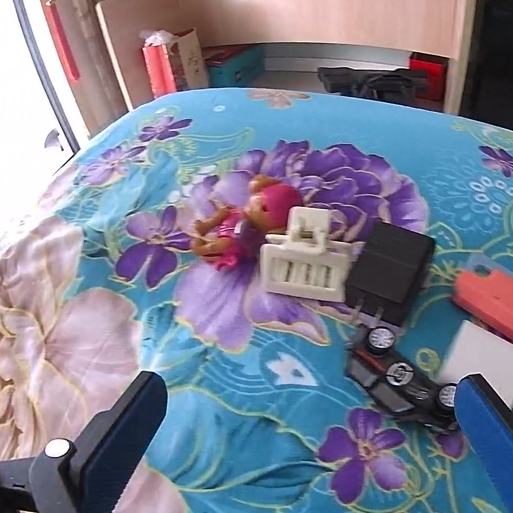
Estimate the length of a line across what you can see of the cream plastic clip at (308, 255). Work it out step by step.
True size ≈ 5.4 cm
Edges: (301, 298), (317, 208)
Apparent size = √((317 − 301)² + (298 − 208)²) = 91 px
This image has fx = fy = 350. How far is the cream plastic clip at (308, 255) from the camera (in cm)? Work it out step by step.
Distance from the camera = focal length × true size ÷ apparent size = 350 × 5.4 ÷ 91 = 20.8 cm
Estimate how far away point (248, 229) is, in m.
0.221
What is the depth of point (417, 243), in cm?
19.8
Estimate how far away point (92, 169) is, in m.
0.317
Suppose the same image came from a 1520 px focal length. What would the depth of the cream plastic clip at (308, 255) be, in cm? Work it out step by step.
Distance from the camera = focal length × true size ÷ apparent size = 1520 × 5.4 ÷ 91 = 90.2 cm
